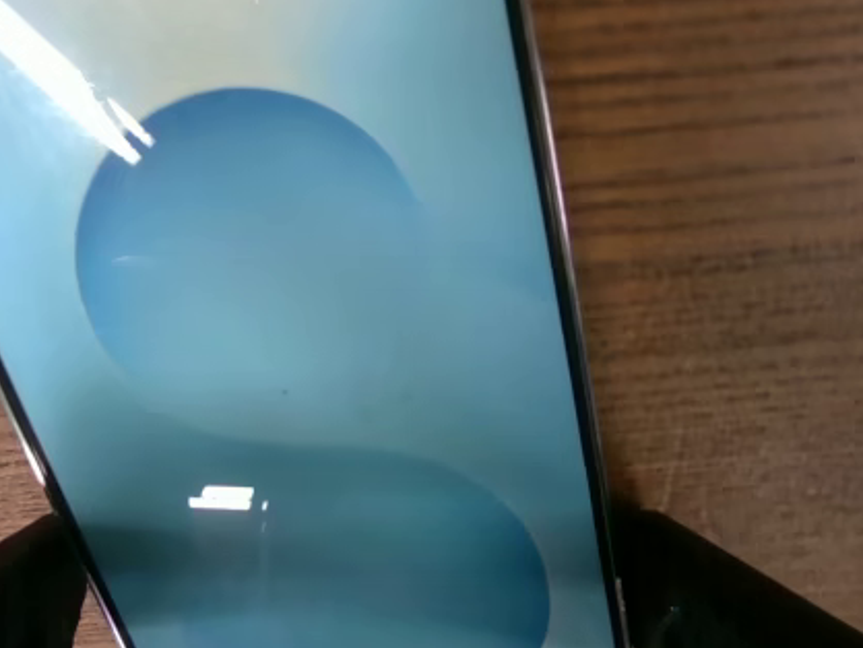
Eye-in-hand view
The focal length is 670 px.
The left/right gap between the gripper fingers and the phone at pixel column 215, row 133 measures 0.6 inches to the left.
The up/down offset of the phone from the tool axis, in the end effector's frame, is 2.3 inches up.
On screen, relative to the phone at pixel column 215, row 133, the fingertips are lower.
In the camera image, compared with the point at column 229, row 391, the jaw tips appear lower.
